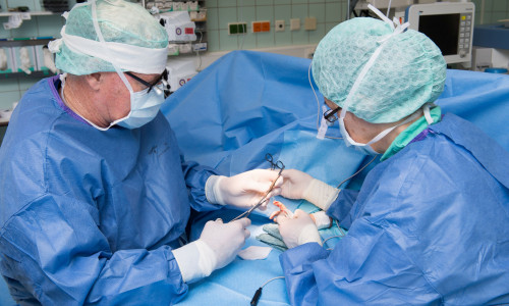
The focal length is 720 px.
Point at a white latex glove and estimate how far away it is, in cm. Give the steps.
Location: (242, 188)
Edges: (205, 193), (282, 183)
Size in pixels = √((282 − 205)² + (193 − 183)²) = 78 px
Actual size ≈ 17.2 cm
Distance from the camera = focal length × actual size ÷ size in pixels = 720 × 17.2 ÷ 78 = 158.8 cm
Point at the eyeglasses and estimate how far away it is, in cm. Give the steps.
Location: (156, 83)
Edges: (125, 73), (169, 87)
Size in pixels = √((169 − 125)² + (87 − 73)²) = 46 px
Actual size ≈ 9.1 cm
Distance from the camera = focal length × actual size ÷ size in pixels = 720 × 9.1 ÷ 46 = 142.4 cm
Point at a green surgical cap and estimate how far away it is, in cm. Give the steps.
Location: (388, 72)
Edges: (313, 58), (444, 82)
Size in pixels = √((444 − 313)² + (82 − 58)²) = 133 px
Actual size ≈ 24.0 cm
Distance from the camera = focal length × actual size ÷ size in pixels = 720 × 24.0 ÷ 133 = 129.9 cm
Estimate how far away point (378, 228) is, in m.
1.219
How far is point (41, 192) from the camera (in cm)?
123.6
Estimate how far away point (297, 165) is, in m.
1.711
